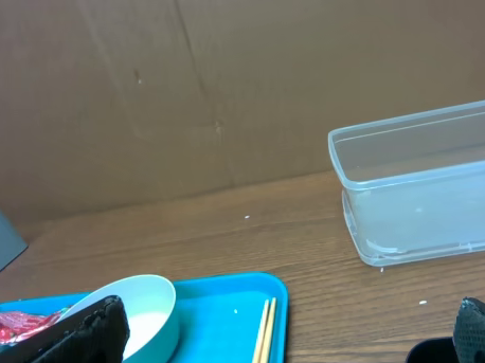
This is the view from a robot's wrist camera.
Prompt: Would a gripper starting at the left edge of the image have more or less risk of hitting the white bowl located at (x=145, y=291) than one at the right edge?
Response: more

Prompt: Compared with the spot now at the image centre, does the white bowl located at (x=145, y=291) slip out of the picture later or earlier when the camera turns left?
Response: later

